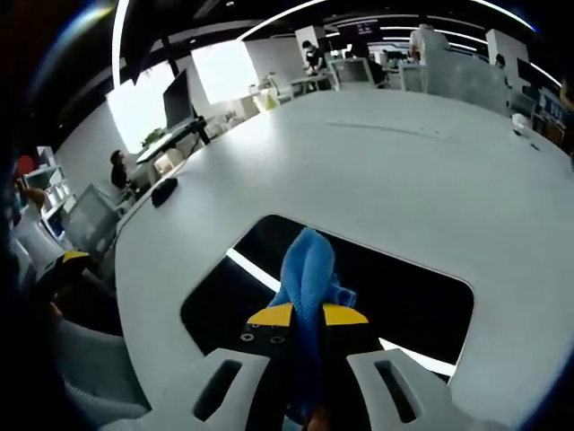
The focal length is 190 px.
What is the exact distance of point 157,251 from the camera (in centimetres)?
23.6

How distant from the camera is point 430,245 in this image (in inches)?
5.43

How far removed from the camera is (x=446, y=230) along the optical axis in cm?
14.2

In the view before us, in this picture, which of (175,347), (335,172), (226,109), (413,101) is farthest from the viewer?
(226,109)

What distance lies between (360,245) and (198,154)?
0.62 meters

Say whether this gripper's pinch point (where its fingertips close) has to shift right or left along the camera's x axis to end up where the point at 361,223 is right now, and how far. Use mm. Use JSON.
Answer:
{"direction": "right", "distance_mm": 50}

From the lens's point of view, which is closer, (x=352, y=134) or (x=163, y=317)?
(x=163, y=317)

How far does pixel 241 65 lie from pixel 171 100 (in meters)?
4.76

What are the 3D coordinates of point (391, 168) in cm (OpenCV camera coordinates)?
(12.6, -7.0, 22.9)

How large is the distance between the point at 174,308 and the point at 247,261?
0.10 metres

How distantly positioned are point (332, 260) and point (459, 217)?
150mm

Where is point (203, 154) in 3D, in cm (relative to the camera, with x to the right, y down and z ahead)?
(-31.1, -21.2, 53.5)

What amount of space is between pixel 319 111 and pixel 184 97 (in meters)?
0.54

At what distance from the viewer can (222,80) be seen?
3555mm

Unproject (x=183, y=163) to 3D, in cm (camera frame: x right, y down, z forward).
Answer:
(-39.0, -19.0, 53.6)

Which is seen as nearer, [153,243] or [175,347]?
[175,347]

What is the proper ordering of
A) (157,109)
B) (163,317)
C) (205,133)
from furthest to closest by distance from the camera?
(157,109) > (205,133) > (163,317)

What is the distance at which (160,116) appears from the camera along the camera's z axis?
2.63 metres

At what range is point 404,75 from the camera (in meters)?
1.06

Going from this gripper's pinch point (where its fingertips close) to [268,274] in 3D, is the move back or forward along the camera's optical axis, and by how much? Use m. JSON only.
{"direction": "forward", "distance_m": 0.032}

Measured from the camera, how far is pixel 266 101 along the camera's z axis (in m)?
3.31

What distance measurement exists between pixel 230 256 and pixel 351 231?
0.410ft

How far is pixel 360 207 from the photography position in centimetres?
19.3

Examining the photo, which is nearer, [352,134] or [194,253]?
[194,253]

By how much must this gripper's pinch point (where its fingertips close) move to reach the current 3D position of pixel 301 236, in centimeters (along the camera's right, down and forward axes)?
(-0.9, -4.3, 1.0)

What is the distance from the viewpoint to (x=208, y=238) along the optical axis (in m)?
0.22

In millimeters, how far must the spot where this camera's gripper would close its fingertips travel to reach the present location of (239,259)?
89
